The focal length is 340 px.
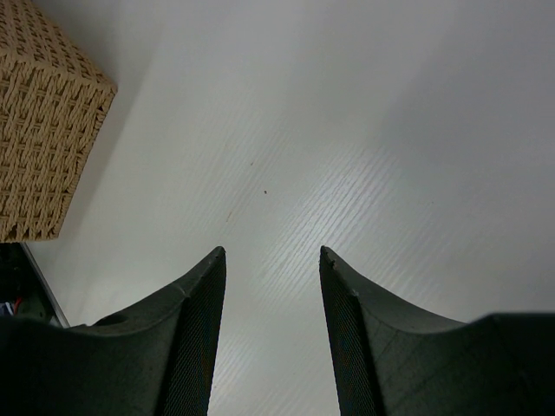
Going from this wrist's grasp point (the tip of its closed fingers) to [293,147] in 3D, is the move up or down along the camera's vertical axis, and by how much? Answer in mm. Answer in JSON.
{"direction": "up", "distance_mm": 72}

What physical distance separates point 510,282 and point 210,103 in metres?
0.29

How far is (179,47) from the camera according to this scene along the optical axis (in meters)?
0.36

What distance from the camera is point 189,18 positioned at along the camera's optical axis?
0.35 meters

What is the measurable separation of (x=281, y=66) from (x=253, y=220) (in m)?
0.14

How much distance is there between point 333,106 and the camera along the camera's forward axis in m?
0.27

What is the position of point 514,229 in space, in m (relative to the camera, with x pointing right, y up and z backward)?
(0.145, -0.012, -0.203)

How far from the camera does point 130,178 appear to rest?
1.310ft

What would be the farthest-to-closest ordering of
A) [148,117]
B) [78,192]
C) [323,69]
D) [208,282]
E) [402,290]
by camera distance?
[78,192], [148,117], [323,69], [402,290], [208,282]

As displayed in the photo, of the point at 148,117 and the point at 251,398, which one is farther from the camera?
the point at 148,117

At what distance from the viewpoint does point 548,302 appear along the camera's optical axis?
7.66 inches

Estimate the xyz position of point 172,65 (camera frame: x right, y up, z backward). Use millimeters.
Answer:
(-111, 154, -362)

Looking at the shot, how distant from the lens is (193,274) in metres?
0.11

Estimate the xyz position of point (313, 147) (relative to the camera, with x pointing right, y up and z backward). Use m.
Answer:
(0.030, 0.049, -0.274)

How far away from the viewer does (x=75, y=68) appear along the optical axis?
38.6 cm

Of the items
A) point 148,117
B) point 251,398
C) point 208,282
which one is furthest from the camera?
point 148,117

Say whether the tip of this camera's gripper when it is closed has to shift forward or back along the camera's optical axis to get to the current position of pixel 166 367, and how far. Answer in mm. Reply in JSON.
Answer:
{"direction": "back", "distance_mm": 79}

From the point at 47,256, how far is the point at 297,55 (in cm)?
47.0

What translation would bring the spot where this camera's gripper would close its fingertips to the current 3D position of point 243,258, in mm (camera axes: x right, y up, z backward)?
(-28, -25, -162)

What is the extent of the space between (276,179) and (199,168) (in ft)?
0.30

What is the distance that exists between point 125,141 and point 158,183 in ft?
0.26

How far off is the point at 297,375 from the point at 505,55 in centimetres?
27.4

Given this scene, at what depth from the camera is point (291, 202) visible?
284 millimetres

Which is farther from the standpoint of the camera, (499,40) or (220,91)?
(220,91)

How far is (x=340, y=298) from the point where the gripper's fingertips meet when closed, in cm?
5.1

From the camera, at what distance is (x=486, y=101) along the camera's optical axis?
211 mm

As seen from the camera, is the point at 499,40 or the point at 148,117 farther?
the point at 148,117
